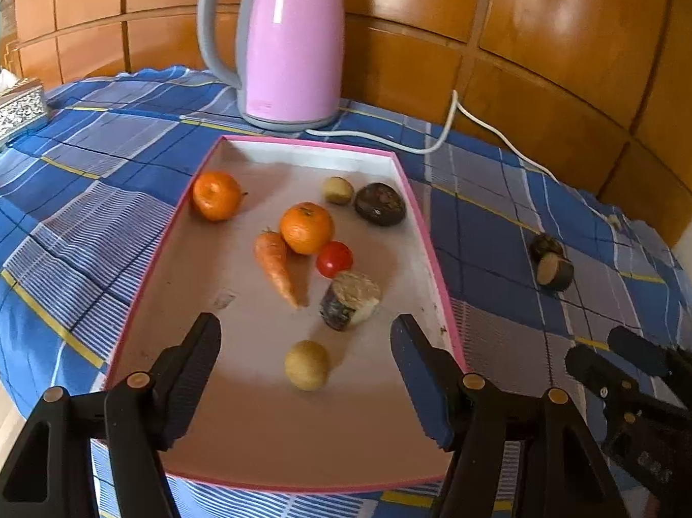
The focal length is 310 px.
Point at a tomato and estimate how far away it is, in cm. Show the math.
Pixel: (333, 257)
Endpoints: (320, 273), (347, 247)
Apparent span = √((347 − 320)² + (273 − 247)²) = 37 px
True span ≈ 2.5 cm
Distance from the camera = focal length × true span / apparent span = 310 × 2.5 / 37 = 20.9 cm
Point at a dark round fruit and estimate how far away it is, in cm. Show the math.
Pixel: (379, 202)
Endpoints: (359, 190), (402, 219)
Apparent span = √((402 − 359)² + (219 − 190)²) = 52 px
True span ≈ 4.6 cm
Distance from the camera = focal length × true span / apparent span = 310 × 4.6 / 52 = 27.4 cm
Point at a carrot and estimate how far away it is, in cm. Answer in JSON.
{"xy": [269, 246], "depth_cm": 21.6}
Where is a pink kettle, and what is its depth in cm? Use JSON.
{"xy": [286, 78], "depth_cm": 35.2}
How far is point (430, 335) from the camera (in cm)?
19.0
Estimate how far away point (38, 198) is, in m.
0.27
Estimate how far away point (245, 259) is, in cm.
23.0
